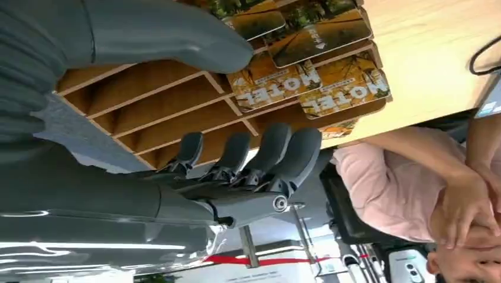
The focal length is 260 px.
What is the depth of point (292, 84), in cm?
21.4
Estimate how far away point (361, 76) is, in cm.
23.0
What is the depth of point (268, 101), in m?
0.213
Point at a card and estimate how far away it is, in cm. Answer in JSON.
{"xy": [265, 85], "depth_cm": 21.7}
